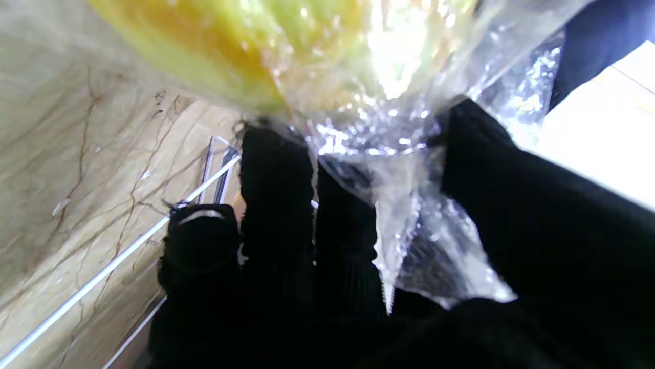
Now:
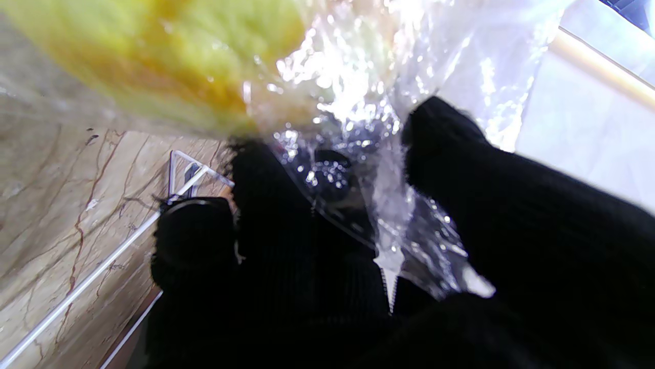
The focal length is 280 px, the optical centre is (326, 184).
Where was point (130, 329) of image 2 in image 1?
[152, 311]
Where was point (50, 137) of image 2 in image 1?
[130, 105]
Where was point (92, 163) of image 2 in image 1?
[153, 136]
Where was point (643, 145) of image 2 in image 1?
out of view
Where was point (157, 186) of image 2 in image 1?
[196, 169]
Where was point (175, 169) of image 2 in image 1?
[213, 154]
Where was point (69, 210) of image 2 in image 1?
[129, 176]
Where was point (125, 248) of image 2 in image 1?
[160, 226]
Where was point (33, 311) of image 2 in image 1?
[84, 269]
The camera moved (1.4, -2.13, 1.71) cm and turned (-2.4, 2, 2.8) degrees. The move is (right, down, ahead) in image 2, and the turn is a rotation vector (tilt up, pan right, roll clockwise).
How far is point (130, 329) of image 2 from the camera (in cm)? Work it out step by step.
In image 1: (152, 311)
Lens distortion: small
Corrected for the turn = (152, 311) rotated by (2.4, -2, -2.8) degrees = (148, 308)
Shift in y = 308 - 329 = -21 px
Pixels from centre = 308 - 184 = 124 px
Depth = (focal length * move down - pixels from centre * move ahead) / shift = (280 * (-2.13) - 124 * 1.71) / (-21) = (-596.4 - 212.04) / (-21) = -808.44 / (-21) = 38.5 cm
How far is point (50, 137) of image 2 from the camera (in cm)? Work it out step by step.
In image 1: (130, 105)
Lens distortion: small
Corrected for the turn = (130, 105) rotated by (2.4, -2, -2.8) degrees = (108, 100)
Shift in x = 108 - 50 = 58 px
Pixels from centre = 108 - 326 = -218 px
Depth = (focal length * move right - pixels from centre * move ahead) / shift = (280 * 1.4 - (-218) * 1.71) / 58 = (392 - (-372.78)) / 58 = 764.78 / 58 = 13.2 cm
